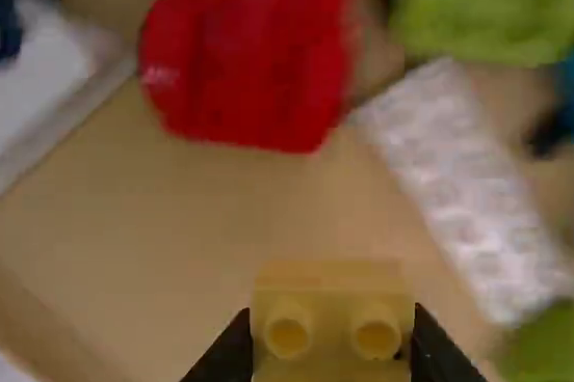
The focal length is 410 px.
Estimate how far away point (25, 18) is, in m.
0.105
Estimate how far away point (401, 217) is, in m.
0.157
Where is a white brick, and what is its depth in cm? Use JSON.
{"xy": [467, 188], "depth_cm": 14.9}
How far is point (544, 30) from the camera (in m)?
0.121
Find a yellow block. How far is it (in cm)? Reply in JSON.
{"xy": [330, 349], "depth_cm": 7.7}
